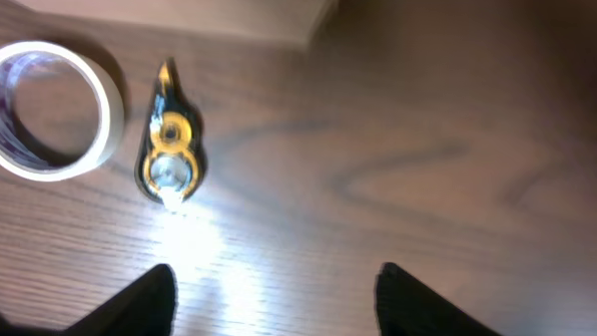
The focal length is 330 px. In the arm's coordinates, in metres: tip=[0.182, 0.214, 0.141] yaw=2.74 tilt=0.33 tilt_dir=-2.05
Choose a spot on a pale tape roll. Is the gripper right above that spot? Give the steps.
Pale tape roll: at (6, 65)
Spot straight below the gripper: (268, 195)
Error right in the picture ≈ -0.170 m
Error up in the picture ≈ 0.090 m
Picture right, in the arm's axes = (cos(yaw), sin(yaw)) = (cos(2.74), sin(2.74)) = (-0.920, 0.391)
Picture up, in the arm's axes = (-sin(yaw), cos(yaw)) = (-0.391, -0.920)
Move = error right × picture right + error up × picture up = -0.170 × (-0.920, 0.391) + 0.090 × (-0.391, -0.920) = (0.121, -0.149) m
Goal = tip + move = (0.182, 0.214) + (0.121, -0.149) = (0.303, 0.065) m
Length of the move = √(0.121² + (-0.149)²) = 0.192 m
Lined up (within 0.02 m)? 0.192 ≥ 0.02, so no
